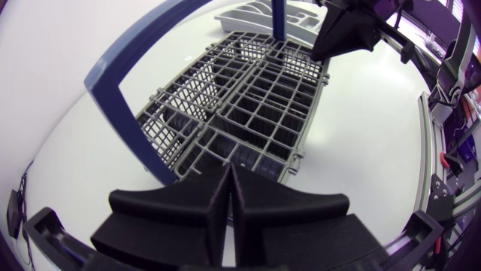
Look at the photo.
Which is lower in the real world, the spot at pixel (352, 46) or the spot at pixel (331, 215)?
It's the spot at pixel (352, 46).

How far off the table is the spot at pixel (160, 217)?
It's 18.9 cm up.

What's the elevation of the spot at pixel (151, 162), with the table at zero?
Its height is 14.0 cm.

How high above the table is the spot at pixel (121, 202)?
Its height is 19.2 cm.

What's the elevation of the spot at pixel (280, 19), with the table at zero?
Its height is 15.2 cm.

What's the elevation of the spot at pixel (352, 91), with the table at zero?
Its height is 0.0 cm.

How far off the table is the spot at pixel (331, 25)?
Its height is 16.4 cm.

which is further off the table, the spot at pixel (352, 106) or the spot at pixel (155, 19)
The spot at pixel (155, 19) is higher.

